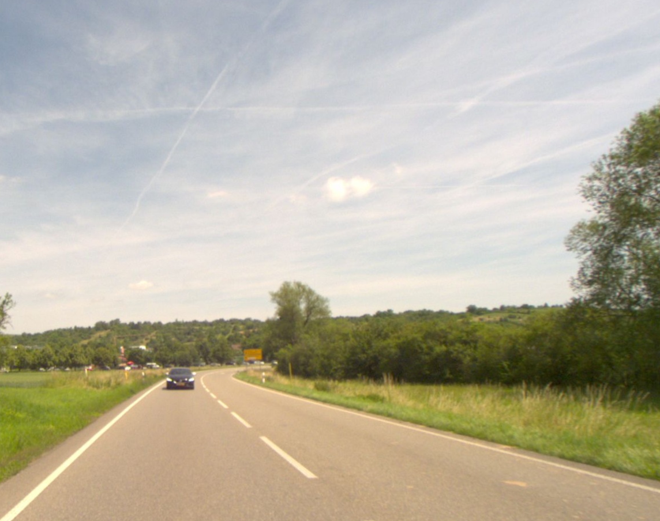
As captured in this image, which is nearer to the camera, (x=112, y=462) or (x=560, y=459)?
(x=112, y=462)

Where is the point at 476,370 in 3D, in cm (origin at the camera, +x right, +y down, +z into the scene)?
(1139, 934, 4764)

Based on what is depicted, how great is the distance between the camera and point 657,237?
3369cm

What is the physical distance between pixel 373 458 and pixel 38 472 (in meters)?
5.63

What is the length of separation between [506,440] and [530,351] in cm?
3590

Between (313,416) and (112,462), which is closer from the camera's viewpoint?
(112,462)

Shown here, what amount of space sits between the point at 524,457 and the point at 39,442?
9.10 metres

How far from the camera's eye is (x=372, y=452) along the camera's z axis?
391 inches

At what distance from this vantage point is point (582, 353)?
3474 centimetres

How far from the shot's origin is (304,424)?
1437cm

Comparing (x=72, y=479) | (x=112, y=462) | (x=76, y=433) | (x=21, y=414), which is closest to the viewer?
(x=72, y=479)

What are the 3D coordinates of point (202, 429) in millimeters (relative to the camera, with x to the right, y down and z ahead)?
(-3251, 4305, 12910)

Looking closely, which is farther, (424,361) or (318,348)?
(318,348)

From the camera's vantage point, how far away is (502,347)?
4615 cm

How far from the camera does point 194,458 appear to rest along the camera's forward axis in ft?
28.8

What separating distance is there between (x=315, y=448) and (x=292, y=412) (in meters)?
7.99

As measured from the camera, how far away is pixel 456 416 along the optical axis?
1579 centimetres

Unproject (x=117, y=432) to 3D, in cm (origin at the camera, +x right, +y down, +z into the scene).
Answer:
(-512, 410, 1160)

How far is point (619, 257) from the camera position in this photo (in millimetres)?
34923

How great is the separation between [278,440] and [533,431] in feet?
18.4

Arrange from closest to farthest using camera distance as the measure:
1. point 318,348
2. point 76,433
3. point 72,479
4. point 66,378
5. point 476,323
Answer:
point 72,479 → point 76,433 → point 66,378 → point 476,323 → point 318,348

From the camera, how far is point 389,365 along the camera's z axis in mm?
50970

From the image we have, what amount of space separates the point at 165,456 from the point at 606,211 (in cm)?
3043
